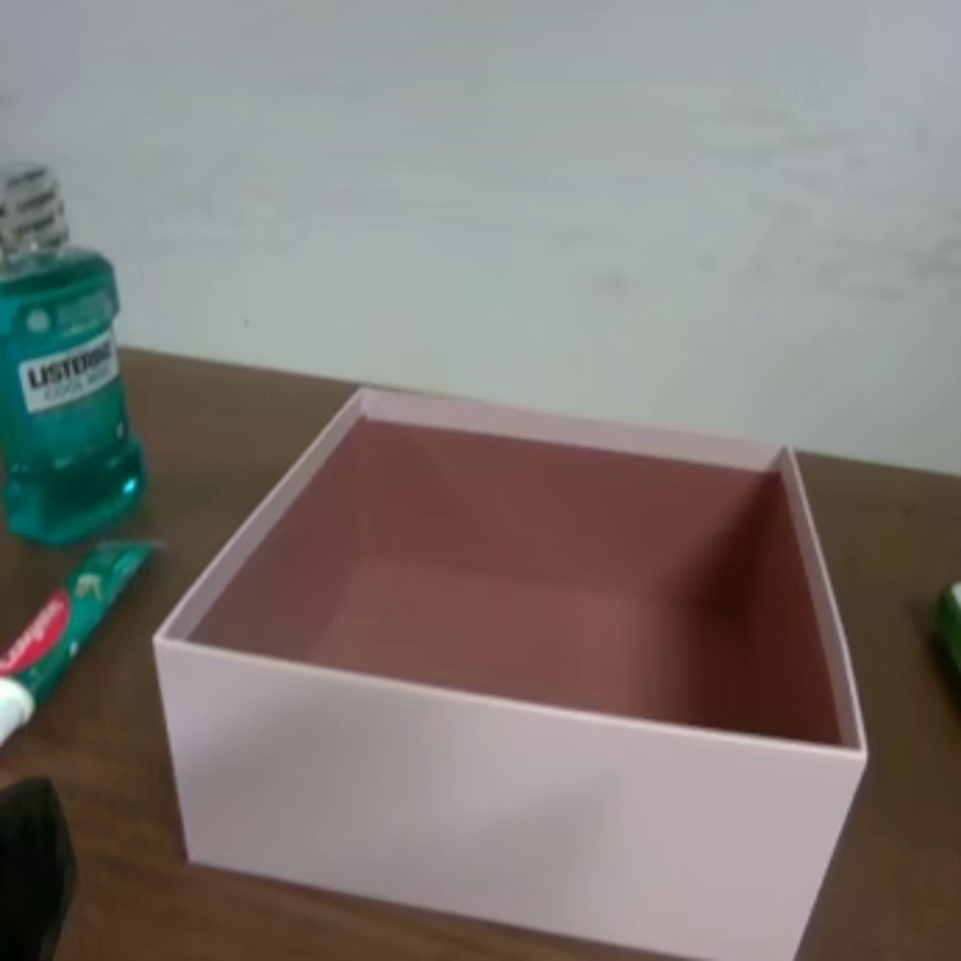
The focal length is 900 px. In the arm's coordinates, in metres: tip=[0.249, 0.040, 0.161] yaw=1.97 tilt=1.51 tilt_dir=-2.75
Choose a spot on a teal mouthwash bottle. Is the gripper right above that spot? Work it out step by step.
Teal mouthwash bottle: pixel (40, 295)
Where the gripper would land: below the image
Gap right in the image ≈ -0.207 m
Gap up in the image ≈ 0.326 m
Image right, in the arm's axes = (cos(yaw), sin(yaw)) = (cos(1.97), sin(1.97)) = (-0.389, 0.921)
Image up, in the arm's axes = (-sin(yaw), cos(yaw)) = (-0.921, -0.389)
Move = gap right × image right + gap up × image up = -0.207 × (-0.389, 0.921) + 0.326 × (-0.921, -0.389) = (-0.220, -0.317) m
Goal = tip + move = (0.249, 0.040) + (-0.220, -0.317) = (0.029, -0.277) m
Distance to move = √((-0.220)² + (-0.317)²) = 0.386 m
Lined up (within 0.02 m)? 0.386 ≥ 0.02, so no
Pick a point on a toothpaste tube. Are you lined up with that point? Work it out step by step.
Toothpaste tube: pixel (26, 676)
Where the gripper would land: below the image
Gap right in the image ≈ -0.172 m
Gap up in the image ≈ 0.197 m
Image right, in the arm's axes = (cos(yaw), sin(yaw)) = (cos(1.97), sin(1.97)) = (-0.389, 0.921)
Image up, in the arm's axes = (-sin(yaw), cos(yaw)) = (-0.921, -0.389)
Move = gap right × image right + gap up × image up = -0.172 × (-0.389, 0.921) + 0.197 × (-0.921, -0.389) = (-0.115, -0.235) m
Goal = tip + move = (0.249, 0.040) + (-0.115, -0.235) = (0.134, -0.195) m
Distance to move = √((-0.115)² + (-0.235)²) = 0.262 m
Lined up (within 0.02 m)? 0.262 ≥ 0.02, so no
